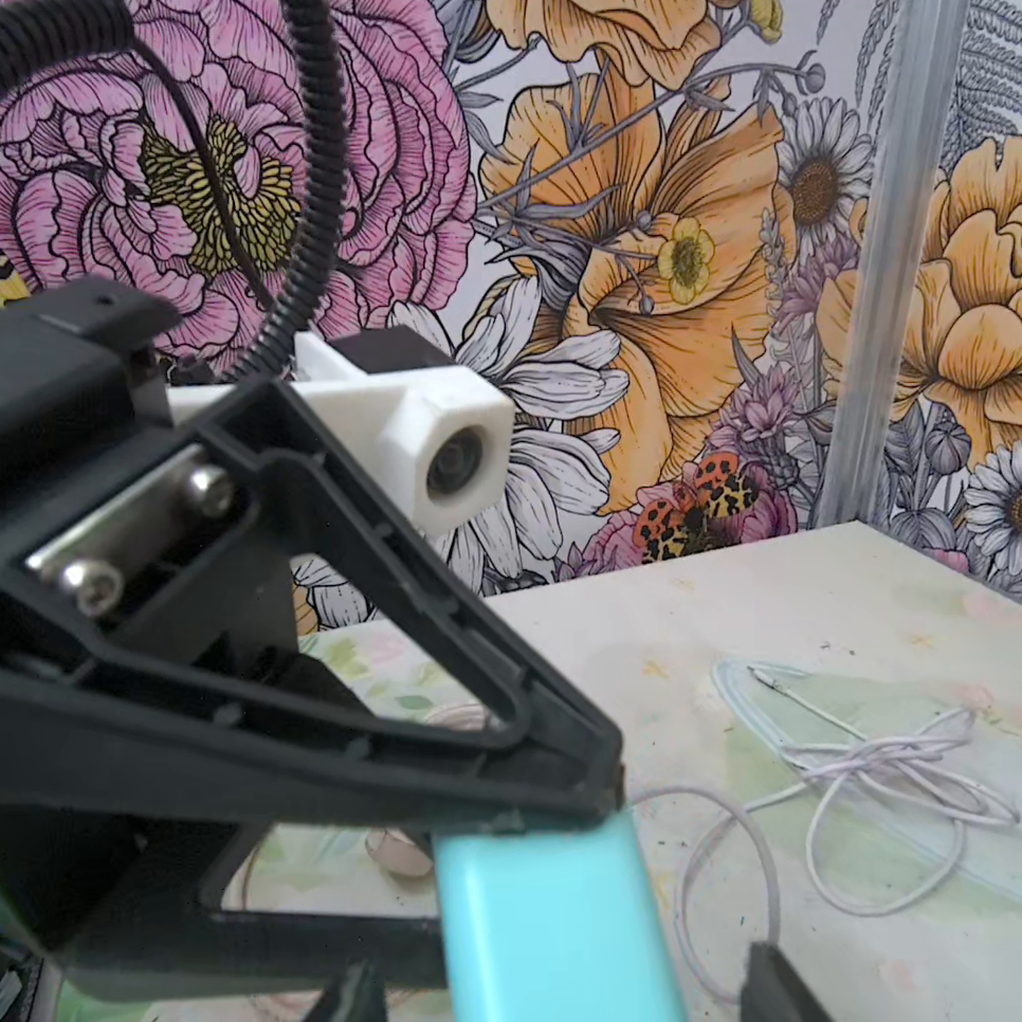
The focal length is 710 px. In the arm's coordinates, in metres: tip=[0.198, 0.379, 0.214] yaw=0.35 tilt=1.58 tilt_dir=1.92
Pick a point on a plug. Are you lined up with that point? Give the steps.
Plug: at (557, 1007)
Going straight down, the gripper lands at: (554, 986)
Error right in the picture ≈ 0.001 m
Error up in the picture ≈ -0.011 m
Picture right, in the arm's axes = (cos(yaw), sin(yaw)) = (cos(0.35), sin(0.35)) = (0.939, 0.343)
Picture up, in the arm's axes = (-sin(yaw), cos(yaw)) = (-0.343, 0.939)
Move = error right * picture right + error up * picture up = 0.001 * (0.939, 0.343) + (-0.011) * (-0.343, 0.939) = (0.005, -0.010) m
New position = tip + move = (0.198, 0.379) + (0.005, -0.010) = (0.203, 0.369) m
Length of the move = sqrt(0.005^2 + (-0.010)^2) = 0.011 m
Lined up (within 0.02 m)? 0.011 < 0.02, so yes
